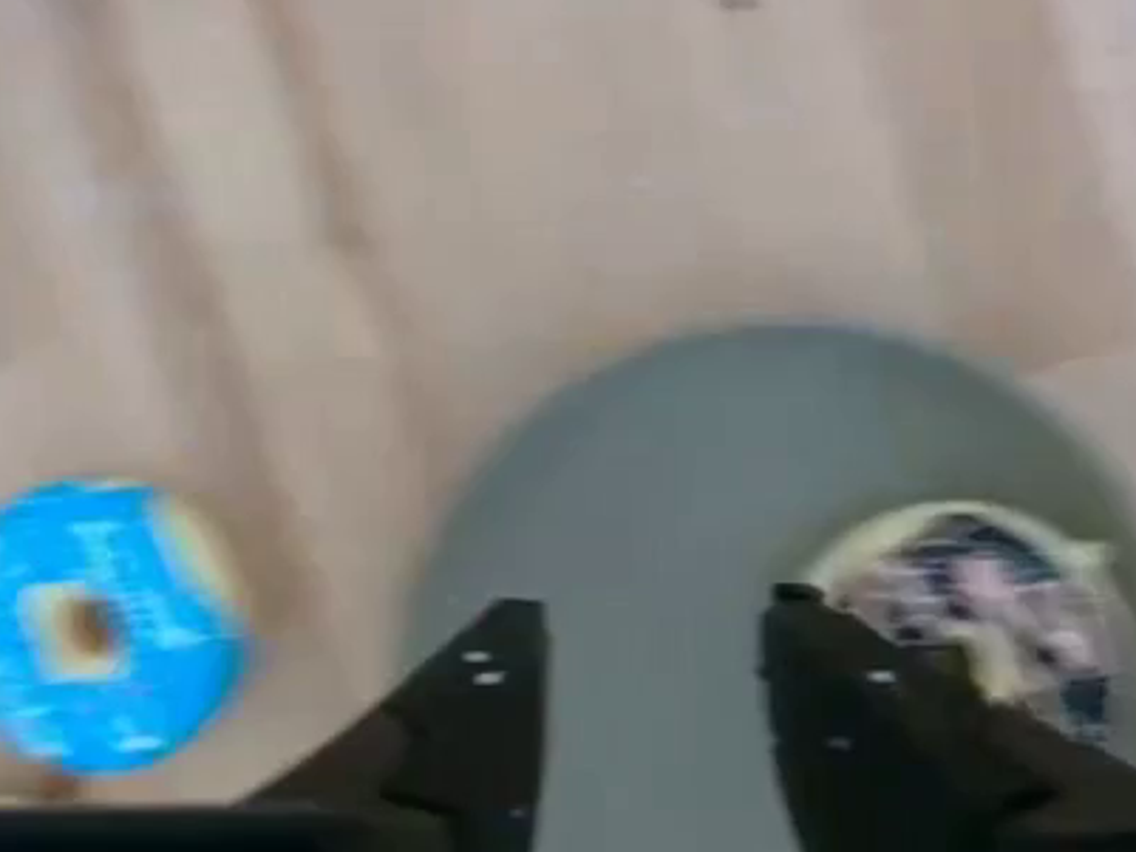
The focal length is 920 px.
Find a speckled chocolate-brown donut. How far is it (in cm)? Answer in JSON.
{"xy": [973, 607], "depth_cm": 21.1}
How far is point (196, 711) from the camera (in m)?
0.25
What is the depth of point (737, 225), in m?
0.24
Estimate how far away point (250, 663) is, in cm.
26.8
